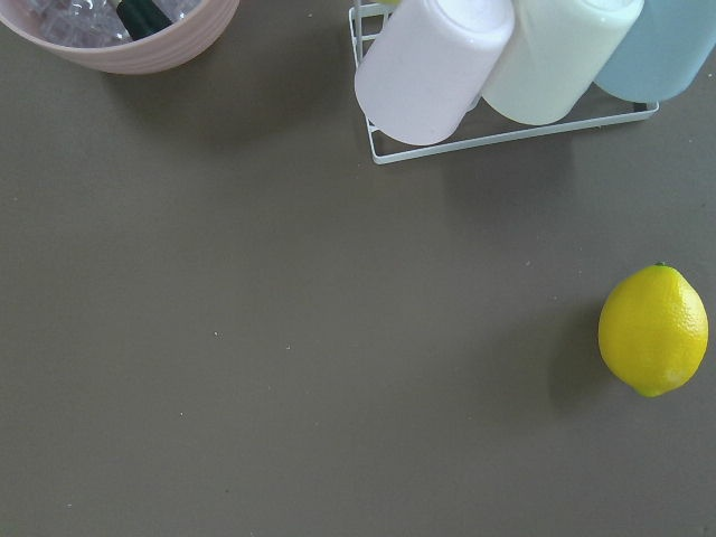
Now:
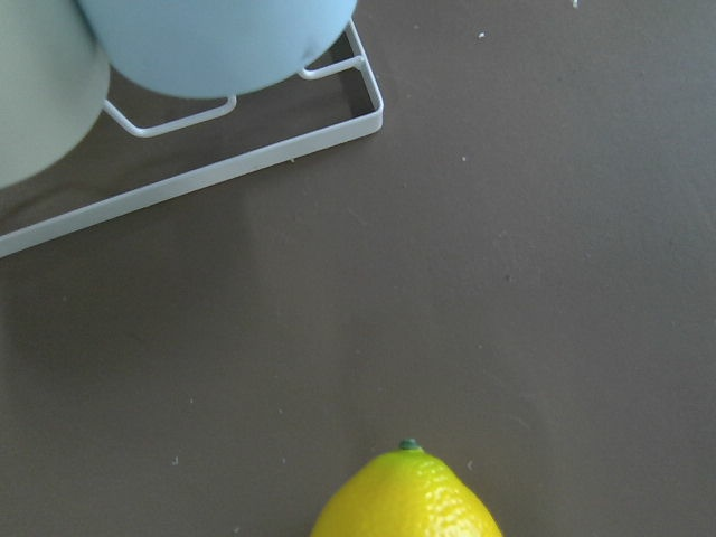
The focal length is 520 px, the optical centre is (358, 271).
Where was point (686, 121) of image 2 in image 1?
out of view
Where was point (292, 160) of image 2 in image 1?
[599, 127]
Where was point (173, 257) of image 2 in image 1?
[533, 166]
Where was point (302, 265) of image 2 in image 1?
[598, 181]
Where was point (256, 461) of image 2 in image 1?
[567, 270]
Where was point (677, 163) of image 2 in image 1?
out of view
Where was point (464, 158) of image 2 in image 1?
[690, 140]
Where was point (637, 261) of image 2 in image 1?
out of view
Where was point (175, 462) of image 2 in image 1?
[527, 264]
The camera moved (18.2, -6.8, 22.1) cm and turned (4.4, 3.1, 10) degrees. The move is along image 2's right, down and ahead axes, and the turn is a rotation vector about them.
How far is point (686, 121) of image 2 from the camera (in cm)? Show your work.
Match in image 1: out of view, so can't triangulate
Depth by eye ≈ 22.6 cm
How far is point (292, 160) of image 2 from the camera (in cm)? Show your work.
Match in image 1: (599, 127)
Lens distortion: small
Without the rotation = (599, 127) rotated by (-4.4, -3.1, -10) degrees = (537, 136)
Parallax in x = 537 − 292 = 245 px
Pixels from centre = 537 − 358 = 179 px
Depth = (focal length × move right − pixels from centre × move ahead) ÷ parallax = (520 × 18.2 − 179 × 22.1) ÷ 245 = (9464 − 3955.9) ÷ 245 = 5508.1 ÷ 245 = 22.5 cm
